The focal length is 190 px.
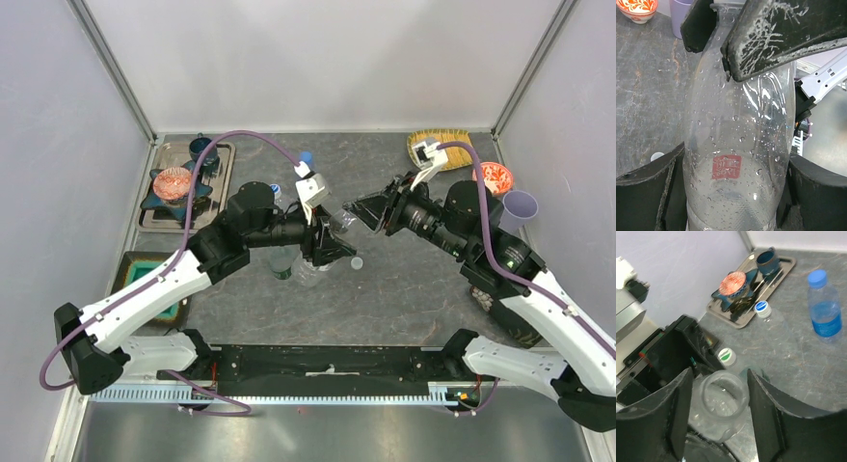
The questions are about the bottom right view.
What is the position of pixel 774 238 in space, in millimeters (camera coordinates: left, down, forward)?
(-183, -456, 798)

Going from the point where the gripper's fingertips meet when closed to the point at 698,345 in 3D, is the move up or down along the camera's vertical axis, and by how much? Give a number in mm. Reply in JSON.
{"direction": "up", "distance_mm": 22}

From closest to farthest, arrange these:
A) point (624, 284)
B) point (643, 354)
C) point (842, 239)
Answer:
point (624, 284), point (643, 354), point (842, 239)

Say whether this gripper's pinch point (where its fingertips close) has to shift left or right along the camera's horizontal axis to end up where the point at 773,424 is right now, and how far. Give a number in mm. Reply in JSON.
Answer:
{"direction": "right", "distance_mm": 26}

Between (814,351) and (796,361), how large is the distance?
0.06 meters

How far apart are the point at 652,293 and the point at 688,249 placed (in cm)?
23.0

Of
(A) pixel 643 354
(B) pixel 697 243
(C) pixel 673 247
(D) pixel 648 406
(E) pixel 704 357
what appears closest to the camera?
(D) pixel 648 406

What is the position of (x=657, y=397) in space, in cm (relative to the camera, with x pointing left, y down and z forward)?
(3.5, 2.5, 8.8)

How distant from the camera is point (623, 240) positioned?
595mm

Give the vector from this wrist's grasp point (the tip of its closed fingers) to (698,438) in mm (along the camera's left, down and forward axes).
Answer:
(23, 67, 29)

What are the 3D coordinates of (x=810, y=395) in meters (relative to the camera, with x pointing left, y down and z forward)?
(-0.196, 0.122, 0.473)

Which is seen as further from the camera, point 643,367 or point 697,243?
point 697,243

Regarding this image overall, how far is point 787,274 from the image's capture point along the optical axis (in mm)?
706

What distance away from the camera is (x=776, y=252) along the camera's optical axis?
80.2cm

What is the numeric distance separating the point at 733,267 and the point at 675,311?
0.37 meters

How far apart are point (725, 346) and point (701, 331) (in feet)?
1.61

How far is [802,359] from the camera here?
20.78 inches

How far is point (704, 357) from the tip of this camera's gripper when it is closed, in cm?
5.4

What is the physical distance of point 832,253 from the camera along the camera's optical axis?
0.65 meters

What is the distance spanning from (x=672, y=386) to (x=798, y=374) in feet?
1.52

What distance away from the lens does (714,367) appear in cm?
20.3

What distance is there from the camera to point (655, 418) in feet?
0.21

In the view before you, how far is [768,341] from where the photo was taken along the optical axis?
1.998ft

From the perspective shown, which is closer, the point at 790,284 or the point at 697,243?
the point at 790,284

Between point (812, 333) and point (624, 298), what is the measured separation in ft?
1.71

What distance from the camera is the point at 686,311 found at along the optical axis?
85.0cm
